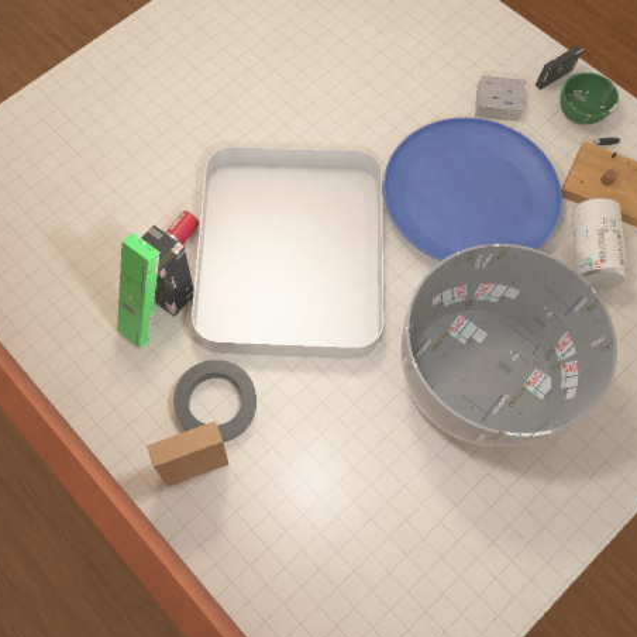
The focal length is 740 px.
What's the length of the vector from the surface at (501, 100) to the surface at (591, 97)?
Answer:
Approximately 156 millimeters
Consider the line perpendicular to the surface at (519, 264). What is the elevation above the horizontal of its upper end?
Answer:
Approximately 4°
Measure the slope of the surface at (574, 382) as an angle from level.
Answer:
Approximately 76°
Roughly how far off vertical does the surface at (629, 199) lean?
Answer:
Approximately 89°
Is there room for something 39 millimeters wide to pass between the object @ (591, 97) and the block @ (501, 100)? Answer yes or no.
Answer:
Yes
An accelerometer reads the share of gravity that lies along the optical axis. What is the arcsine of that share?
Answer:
Approximately 66°
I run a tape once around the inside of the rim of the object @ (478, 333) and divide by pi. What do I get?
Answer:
Approximately 249 millimeters
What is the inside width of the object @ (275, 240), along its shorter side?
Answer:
Approximately 267 millimeters
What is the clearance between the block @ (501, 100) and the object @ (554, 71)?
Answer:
Approximately 30 millimeters
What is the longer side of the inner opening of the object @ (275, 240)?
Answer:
Approximately 324 millimeters
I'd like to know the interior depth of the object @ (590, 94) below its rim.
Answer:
Approximately 33 millimeters
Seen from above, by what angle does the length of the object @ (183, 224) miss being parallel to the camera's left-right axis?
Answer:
Approximately 57°
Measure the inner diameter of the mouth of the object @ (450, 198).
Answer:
Approximately 263 millimeters
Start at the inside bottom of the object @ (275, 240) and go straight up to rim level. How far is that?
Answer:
Approximately 44 millimeters
